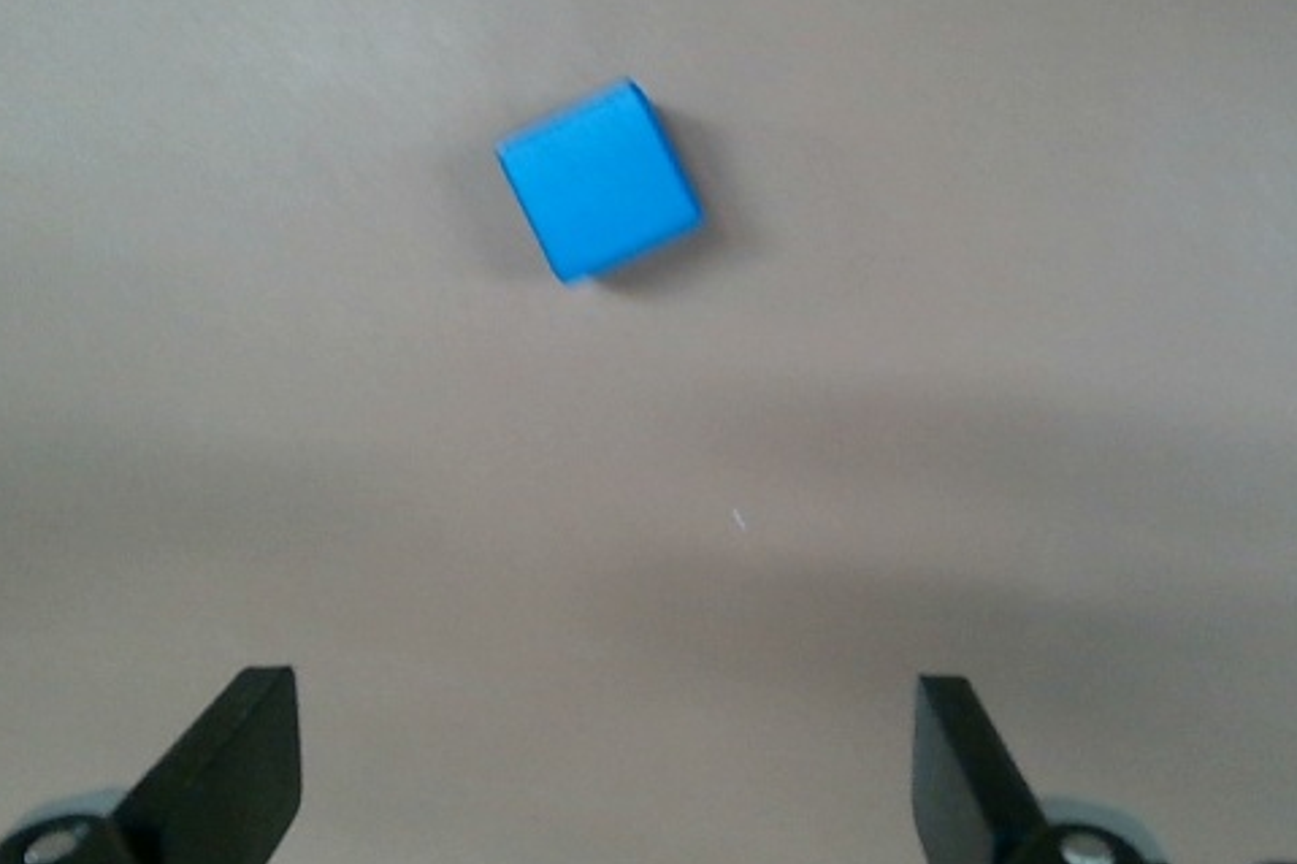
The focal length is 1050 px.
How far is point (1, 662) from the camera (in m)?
0.402
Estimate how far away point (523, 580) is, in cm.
38.9
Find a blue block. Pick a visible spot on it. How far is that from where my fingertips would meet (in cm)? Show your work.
Where the fingertips would meet: pixel (617, 700), depth: about 16.4 cm
Blue block: pixel (599, 180), depth: about 32.2 cm
Ahead = object depth - fingertip depth = 32.2 - 16.4 = 15.8 cm
Right of the fingertips: about -1.6 cm
Down from the fingertips: about -10.2 cm
Total distance = sqrt(ahead^2 + right^2 + down^2) = sqrt(15.8^2 + (-1.6)^2 + (-10.2)^2) = 18.9 cm
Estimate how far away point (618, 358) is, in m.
0.379
